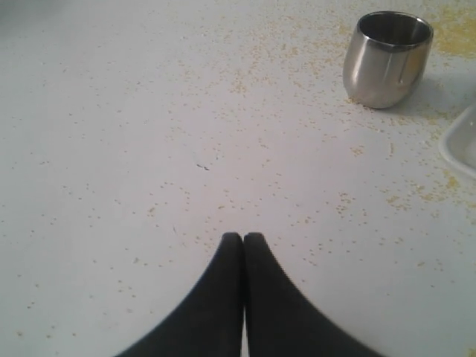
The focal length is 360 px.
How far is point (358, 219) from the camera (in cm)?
28.6
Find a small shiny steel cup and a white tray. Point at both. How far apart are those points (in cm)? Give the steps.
Small shiny steel cup: at (389, 53), depth ~ 32.3 cm
White tray: at (457, 145), depth ~ 32.6 cm
Difference across the image ~ 10.0 cm
Depth difference = 32.6 - 32.3 = 0.3 cm
Distance = sqrt(difference across the image**2 + depth difference**2) = sqrt(10.0**2 + 0.3**2) = 10.0 cm
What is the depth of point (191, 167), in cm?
33.9
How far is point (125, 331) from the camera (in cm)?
24.1
